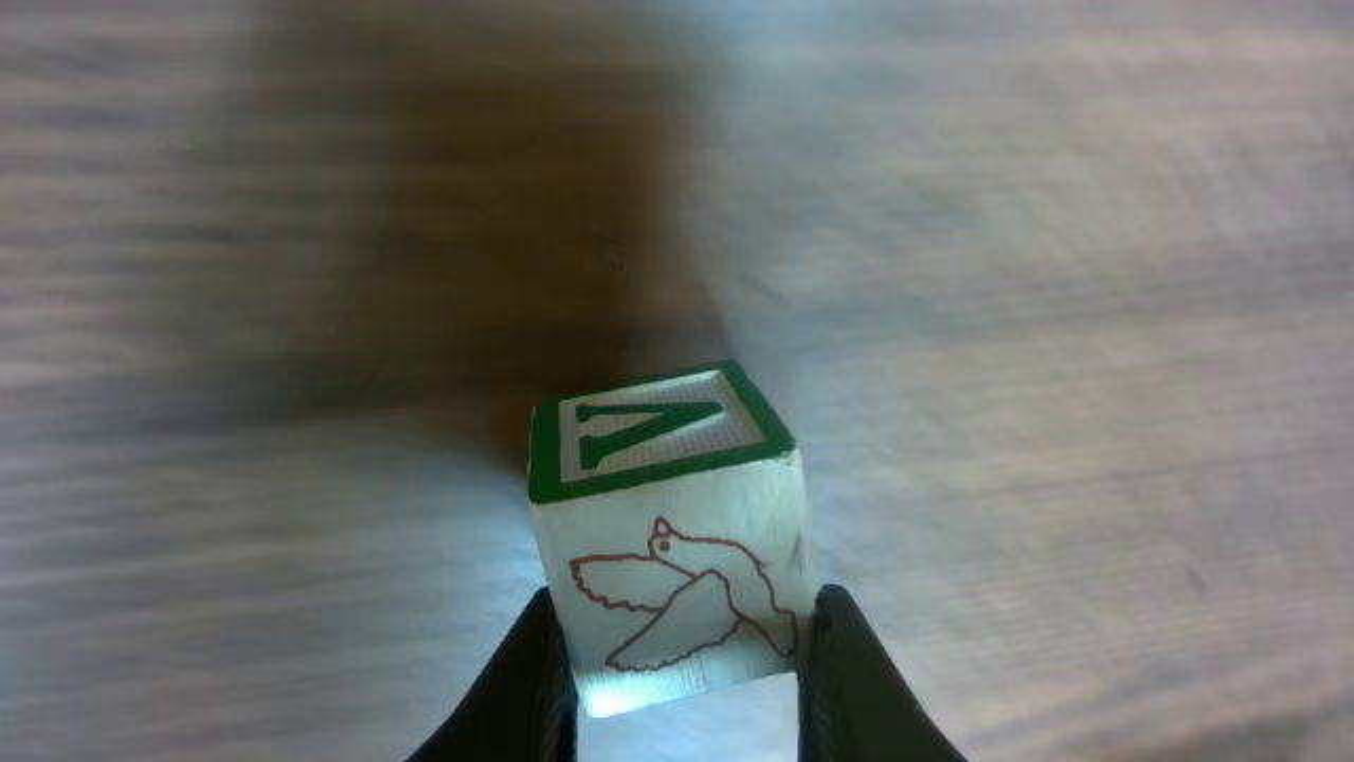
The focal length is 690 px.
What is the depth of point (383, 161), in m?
0.084
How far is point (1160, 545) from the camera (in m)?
0.127
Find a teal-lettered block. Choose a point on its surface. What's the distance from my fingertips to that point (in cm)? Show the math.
Where the fingertips would meet: pixel (673, 626), depth ≈ 9.5 cm
Teal-lettered block: pixel (669, 500), depth ≈ 7.5 cm
Ahead = object depth - fingertip depth = 7.5 - 9.5 = -2.0 cm
Right of the fingertips ≈ 0.0 cm
Down from the fingertips ≈ -2.1 cm
Straight-line distance = sqrt(ahead^2 + right^2 + down^2) = sqrt((-2.0)^2 + 0.0^2 + (-2.1)^2) = 2.9 cm
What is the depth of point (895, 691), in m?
0.066
